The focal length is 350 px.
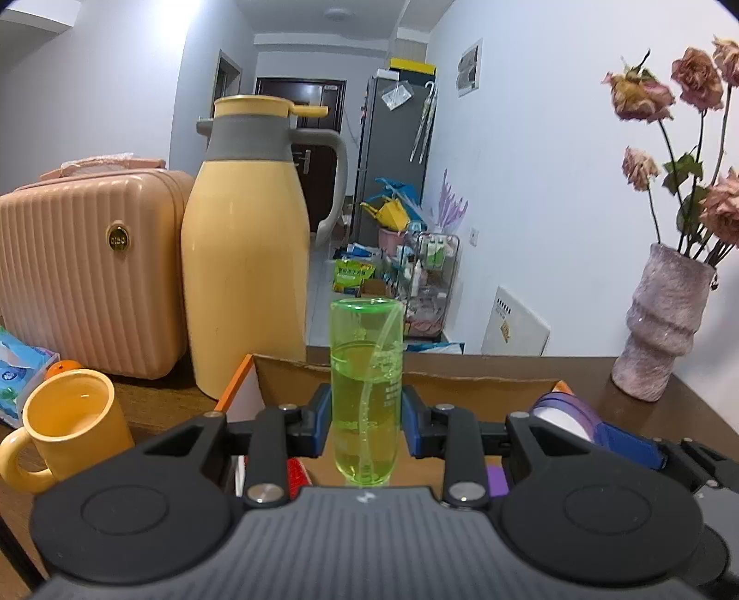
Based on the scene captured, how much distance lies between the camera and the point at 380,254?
2.702 m

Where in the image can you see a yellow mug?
(69,424)

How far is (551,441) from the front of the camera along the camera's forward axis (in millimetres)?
85

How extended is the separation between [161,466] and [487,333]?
1.526m

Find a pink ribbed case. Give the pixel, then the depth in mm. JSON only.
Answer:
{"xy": [87, 277], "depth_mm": 272}

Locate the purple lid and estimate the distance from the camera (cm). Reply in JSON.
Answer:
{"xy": [566, 411], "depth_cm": 18.6}

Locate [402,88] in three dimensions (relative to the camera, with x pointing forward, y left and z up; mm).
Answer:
(2398, -284, 1790)

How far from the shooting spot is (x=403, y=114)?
249.6cm

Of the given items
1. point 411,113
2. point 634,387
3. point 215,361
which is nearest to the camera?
point 215,361

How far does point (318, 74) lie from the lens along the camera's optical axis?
3.638 m

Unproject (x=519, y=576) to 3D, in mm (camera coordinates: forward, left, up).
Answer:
(36, -23, -40)

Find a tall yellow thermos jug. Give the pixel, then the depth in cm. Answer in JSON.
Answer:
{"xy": [245, 258], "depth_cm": 29.7}

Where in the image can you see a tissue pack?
(18, 369)

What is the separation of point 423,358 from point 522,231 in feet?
3.333

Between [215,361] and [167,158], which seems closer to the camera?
[215,361]

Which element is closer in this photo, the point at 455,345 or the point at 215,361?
the point at 215,361

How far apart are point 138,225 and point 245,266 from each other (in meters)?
0.115

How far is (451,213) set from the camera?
2058 mm

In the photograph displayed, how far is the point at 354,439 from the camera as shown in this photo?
13.4cm

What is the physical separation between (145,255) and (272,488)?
0.301 meters

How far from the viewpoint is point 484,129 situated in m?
1.584

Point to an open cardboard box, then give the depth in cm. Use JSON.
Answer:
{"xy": [477, 394], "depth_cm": 33.4}

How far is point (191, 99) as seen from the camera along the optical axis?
2138mm
